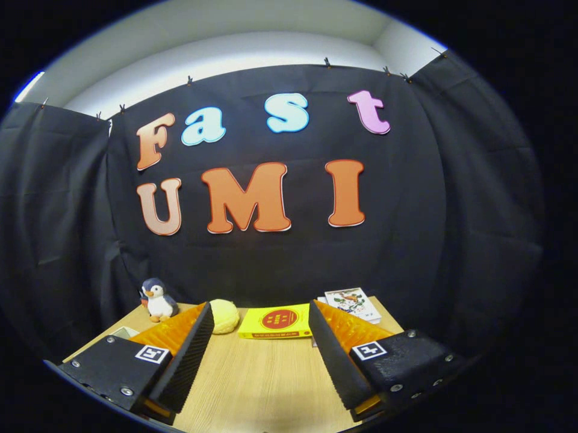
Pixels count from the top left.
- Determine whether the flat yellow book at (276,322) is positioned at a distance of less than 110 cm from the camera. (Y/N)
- Y
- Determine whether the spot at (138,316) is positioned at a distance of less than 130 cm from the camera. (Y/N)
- Y
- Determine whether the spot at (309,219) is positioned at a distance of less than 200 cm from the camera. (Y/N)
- Y
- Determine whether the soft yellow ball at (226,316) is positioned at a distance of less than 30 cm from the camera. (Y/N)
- N
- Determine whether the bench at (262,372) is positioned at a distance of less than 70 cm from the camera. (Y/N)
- Y
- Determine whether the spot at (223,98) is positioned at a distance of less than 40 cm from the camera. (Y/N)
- N
